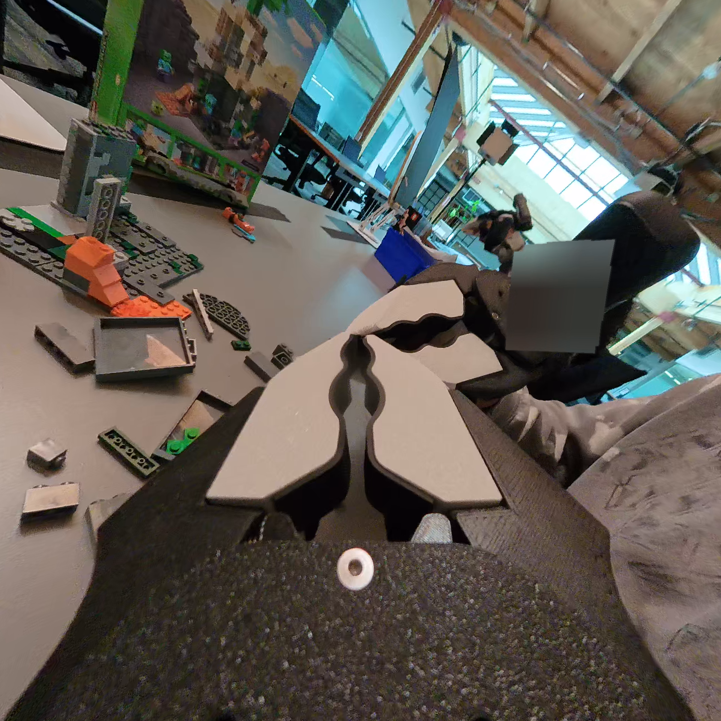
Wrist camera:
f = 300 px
The point at [174, 168] is how far from the camera (cm)? Use a full sentence. The depth of the point at [174, 168] is 40.9 centimeters.
The point at [62, 567] is how far from the camera (cm)? Use a full sentence. The depth of the point at [62, 567] is 11.9 centimeters.
The point at [629, 548] is how far from the camera (cm)? Use a full sentence. The depth of the point at [629, 548] is 20.4 centimeters.
